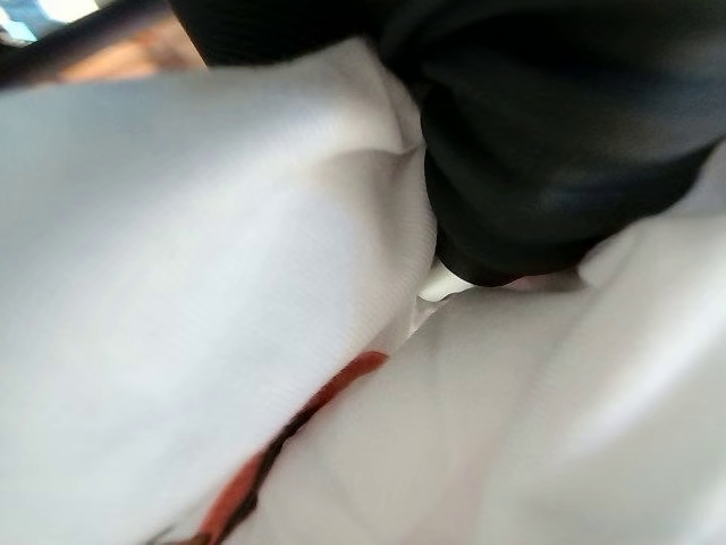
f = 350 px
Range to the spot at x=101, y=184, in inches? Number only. 2.4
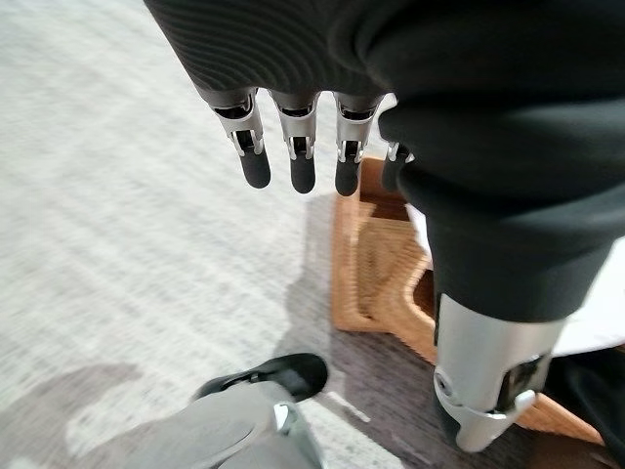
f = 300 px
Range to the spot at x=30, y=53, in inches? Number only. 22.2
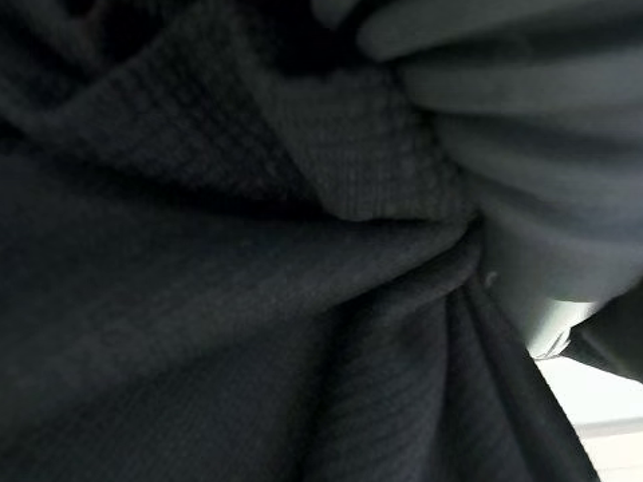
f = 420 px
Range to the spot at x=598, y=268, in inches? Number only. 2.8
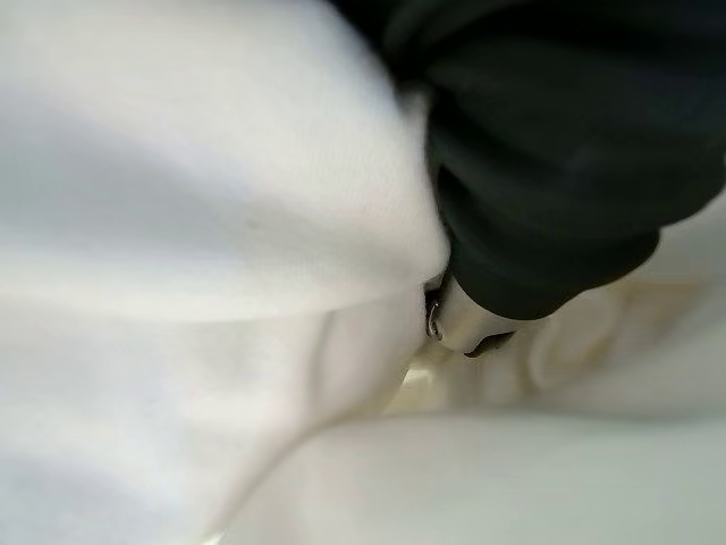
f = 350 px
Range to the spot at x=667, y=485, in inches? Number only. 3.6
